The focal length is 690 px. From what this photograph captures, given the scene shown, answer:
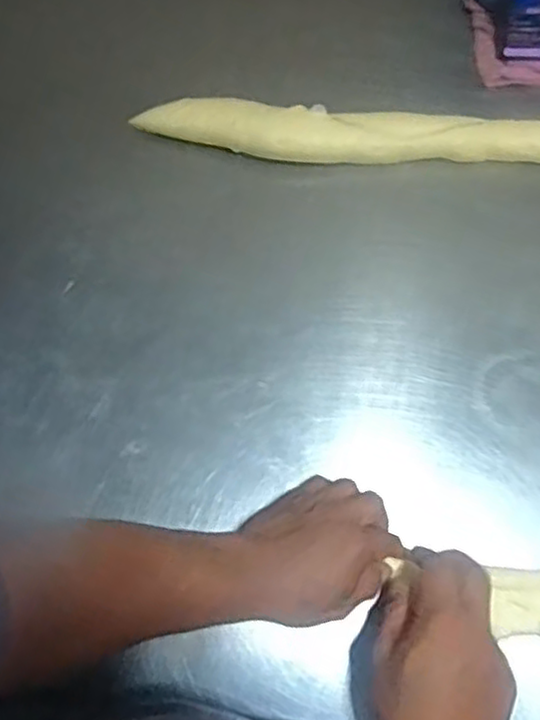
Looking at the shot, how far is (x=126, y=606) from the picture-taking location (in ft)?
1.396

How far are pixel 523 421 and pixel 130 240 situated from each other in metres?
0.423

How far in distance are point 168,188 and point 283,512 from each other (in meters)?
0.365

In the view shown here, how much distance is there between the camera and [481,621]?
48.8 centimetres

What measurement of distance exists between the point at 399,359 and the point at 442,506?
0.136 metres

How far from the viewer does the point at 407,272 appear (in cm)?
68.6

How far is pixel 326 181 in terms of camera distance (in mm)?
718

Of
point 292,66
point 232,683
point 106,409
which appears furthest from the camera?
point 292,66

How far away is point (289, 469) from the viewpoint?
0.622 m

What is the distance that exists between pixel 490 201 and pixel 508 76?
0.541 feet

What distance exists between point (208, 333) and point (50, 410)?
163mm

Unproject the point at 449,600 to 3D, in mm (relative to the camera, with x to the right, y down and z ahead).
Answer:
(120, 159, 486)

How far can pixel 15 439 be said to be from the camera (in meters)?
0.640

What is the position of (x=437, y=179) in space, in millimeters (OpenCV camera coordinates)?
(177, -192, 716)

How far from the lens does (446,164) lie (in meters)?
0.728

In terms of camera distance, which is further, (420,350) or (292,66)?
(292,66)

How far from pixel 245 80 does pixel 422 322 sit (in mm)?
442

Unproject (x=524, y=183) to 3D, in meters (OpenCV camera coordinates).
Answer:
(0.273, -0.191, 0.728)

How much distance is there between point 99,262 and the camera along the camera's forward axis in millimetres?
707

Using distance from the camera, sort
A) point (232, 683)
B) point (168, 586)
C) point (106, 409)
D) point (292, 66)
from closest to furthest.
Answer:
point (168, 586) → point (232, 683) → point (106, 409) → point (292, 66)

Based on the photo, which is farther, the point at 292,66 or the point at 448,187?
the point at 292,66

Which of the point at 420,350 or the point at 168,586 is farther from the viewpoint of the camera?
the point at 420,350

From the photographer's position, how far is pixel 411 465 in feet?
2.048
